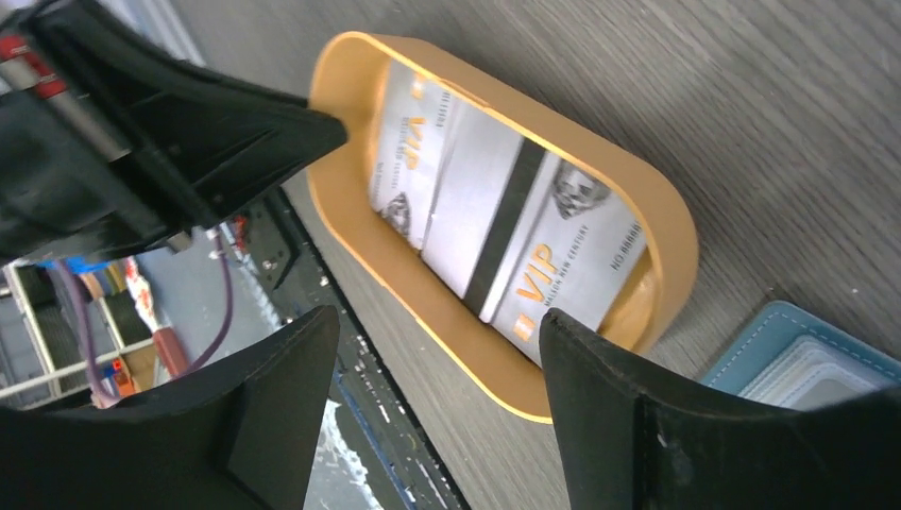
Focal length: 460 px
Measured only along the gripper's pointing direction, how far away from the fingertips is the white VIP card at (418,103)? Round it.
5 inches

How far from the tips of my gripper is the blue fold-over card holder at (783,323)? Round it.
4 inches

